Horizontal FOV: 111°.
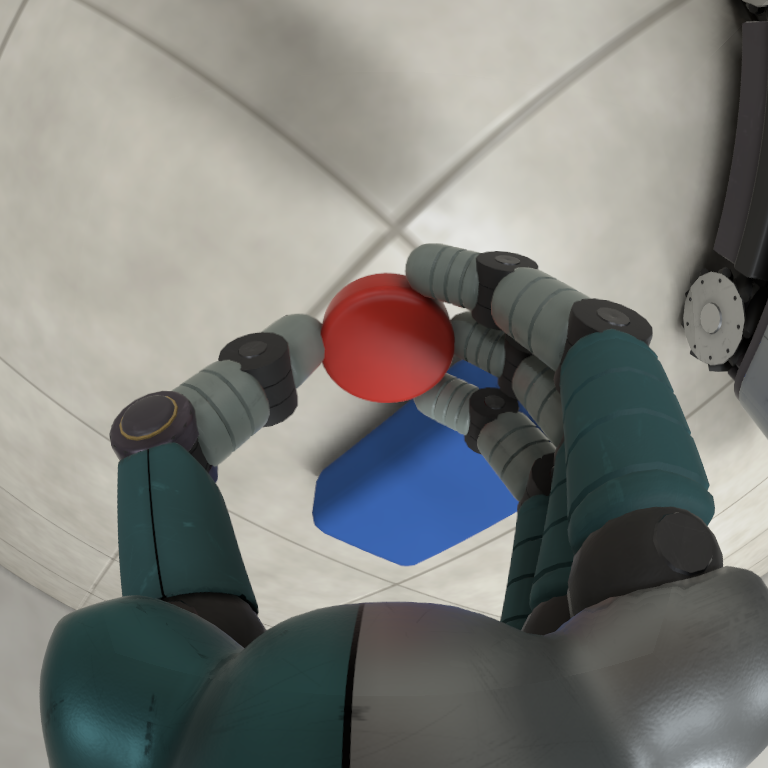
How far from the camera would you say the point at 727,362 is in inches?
14.93

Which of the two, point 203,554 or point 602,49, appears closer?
point 203,554

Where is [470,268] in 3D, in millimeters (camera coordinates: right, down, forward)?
(35, -46, 152)

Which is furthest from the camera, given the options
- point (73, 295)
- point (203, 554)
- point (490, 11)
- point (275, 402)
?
point (73, 295)

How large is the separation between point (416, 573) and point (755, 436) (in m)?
0.90

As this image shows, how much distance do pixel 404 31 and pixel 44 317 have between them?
616mm

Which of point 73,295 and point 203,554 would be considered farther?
point 73,295

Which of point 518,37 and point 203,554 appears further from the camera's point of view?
point 518,37

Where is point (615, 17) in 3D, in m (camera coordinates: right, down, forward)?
(0.246, -0.390, 0.241)

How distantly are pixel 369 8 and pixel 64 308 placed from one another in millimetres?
549

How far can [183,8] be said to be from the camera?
238 millimetres

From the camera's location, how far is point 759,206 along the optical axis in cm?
26.6

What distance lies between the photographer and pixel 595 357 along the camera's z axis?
0.09 metres

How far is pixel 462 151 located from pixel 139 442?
0.39 meters

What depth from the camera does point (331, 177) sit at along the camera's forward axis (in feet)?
1.22

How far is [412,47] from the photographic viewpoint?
287 mm

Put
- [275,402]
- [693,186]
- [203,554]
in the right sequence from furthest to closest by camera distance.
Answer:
[693,186] → [275,402] → [203,554]

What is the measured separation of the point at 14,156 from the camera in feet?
0.98

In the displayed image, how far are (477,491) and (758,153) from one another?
1.815 feet

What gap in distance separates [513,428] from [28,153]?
0.62 metres

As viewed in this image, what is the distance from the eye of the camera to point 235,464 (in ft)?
2.08

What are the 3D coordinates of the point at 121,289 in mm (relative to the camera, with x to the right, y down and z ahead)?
(-345, -124, 435)

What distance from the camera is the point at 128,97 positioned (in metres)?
0.29
